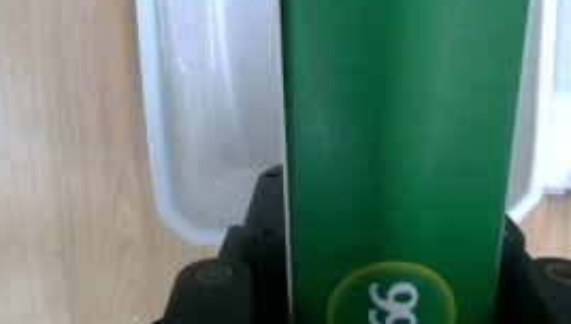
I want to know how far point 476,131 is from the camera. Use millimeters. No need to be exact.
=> 60
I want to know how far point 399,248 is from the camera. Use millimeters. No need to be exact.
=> 64
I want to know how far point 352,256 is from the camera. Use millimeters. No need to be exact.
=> 66
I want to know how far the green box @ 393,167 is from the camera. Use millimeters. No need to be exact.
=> 61
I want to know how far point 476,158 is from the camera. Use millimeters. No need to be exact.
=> 61
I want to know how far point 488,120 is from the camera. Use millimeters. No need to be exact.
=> 59
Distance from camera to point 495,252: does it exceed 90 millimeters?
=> No
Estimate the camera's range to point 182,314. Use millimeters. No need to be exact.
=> 65
